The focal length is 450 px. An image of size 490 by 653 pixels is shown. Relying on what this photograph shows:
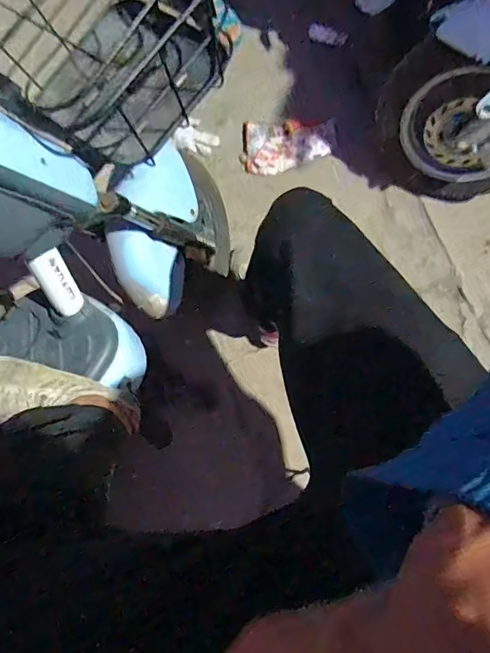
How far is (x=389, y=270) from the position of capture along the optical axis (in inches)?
21.53

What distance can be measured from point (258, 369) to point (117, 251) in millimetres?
460

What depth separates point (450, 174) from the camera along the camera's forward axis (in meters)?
1.147

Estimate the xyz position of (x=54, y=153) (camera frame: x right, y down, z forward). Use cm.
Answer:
(-22.3, -20.2, 52.3)

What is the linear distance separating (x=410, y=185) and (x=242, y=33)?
0.706 meters

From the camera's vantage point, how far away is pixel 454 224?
118.8cm

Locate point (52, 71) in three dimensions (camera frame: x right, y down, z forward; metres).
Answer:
(-0.295, -0.390, 0.686)

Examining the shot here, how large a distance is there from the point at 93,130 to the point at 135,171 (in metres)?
0.145

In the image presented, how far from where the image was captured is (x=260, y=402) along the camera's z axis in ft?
3.565

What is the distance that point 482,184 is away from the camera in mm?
1138

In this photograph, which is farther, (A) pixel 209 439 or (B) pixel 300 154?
(B) pixel 300 154

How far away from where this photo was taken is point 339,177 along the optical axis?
49.10 inches

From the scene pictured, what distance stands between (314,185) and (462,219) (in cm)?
40.3

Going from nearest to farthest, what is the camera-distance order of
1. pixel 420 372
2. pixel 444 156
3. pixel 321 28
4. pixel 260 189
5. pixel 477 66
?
pixel 420 372, pixel 477 66, pixel 444 156, pixel 260 189, pixel 321 28

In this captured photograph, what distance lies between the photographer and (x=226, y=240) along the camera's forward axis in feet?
3.748

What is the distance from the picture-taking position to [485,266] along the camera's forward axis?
1195 mm

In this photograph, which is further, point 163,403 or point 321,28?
point 321,28

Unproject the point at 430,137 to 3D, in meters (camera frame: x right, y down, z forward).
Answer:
(0.445, -0.454, 1.074)

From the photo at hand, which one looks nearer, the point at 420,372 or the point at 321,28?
the point at 420,372

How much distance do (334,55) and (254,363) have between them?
3.282 ft

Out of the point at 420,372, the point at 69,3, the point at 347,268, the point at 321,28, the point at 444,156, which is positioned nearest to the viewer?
the point at 420,372

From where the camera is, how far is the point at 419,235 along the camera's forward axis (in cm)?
119.4

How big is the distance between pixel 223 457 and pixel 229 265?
1.536ft
